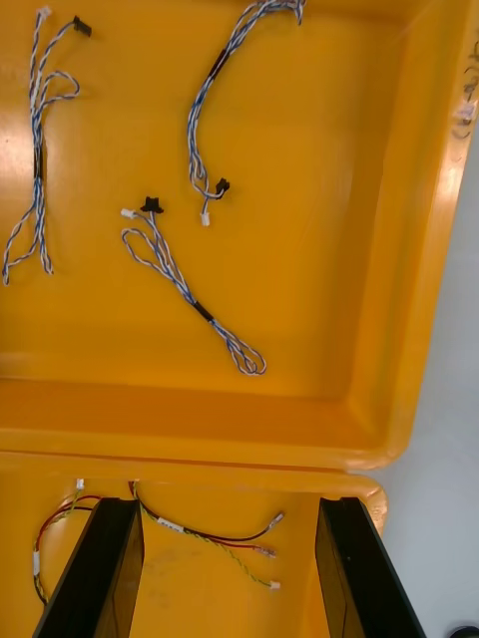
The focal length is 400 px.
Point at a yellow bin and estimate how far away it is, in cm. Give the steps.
Location: (344, 160)
Endpoints: (226, 463), (247, 38)
Span in the image = √((247 − 226)² + (463 − 38)²) = 426 px
Real span ≈ 27.4 cm
Depth = focal length × real span ÷ span in the image = 400 × 27.4 ÷ 426 = 25.7 cm
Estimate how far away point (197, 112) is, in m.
0.26
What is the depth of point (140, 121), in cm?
26.1
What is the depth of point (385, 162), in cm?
27.2
